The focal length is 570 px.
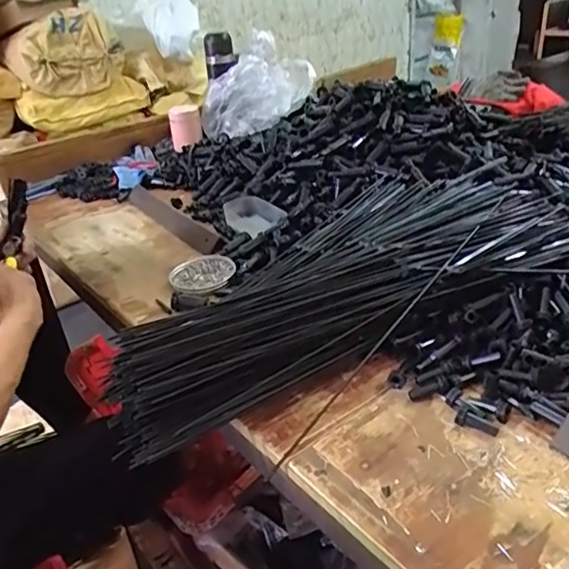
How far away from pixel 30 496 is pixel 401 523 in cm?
46.7

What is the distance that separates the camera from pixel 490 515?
440 millimetres

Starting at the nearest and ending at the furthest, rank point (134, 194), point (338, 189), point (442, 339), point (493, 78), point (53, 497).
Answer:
point (442, 339) < point (53, 497) < point (338, 189) < point (134, 194) < point (493, 78)

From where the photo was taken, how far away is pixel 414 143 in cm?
91.3

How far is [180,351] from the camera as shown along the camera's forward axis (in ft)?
1.76

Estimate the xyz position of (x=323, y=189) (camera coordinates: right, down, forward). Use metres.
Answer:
(0.060, -0.146, 0.875)

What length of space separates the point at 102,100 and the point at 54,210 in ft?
4.03

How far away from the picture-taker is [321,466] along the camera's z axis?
49.7 centimetres

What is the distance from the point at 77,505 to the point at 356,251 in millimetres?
456

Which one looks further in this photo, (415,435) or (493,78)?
(493,78)

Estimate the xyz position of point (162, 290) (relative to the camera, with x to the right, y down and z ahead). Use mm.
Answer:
(-167, 8, 781)

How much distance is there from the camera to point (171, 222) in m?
0.95

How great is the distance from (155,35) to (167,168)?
125.5cm

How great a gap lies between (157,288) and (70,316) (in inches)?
63.60

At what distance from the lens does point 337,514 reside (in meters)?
0.46

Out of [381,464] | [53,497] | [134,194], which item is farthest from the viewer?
[134,194]

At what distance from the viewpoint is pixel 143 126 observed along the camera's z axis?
1.24m

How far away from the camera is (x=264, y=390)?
0.54m

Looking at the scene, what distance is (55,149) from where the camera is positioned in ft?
3.77

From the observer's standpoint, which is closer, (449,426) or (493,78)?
(449,426)

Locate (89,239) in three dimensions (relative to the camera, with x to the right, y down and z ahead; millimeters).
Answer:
(-320, -74, 939)

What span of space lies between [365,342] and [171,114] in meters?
0.82
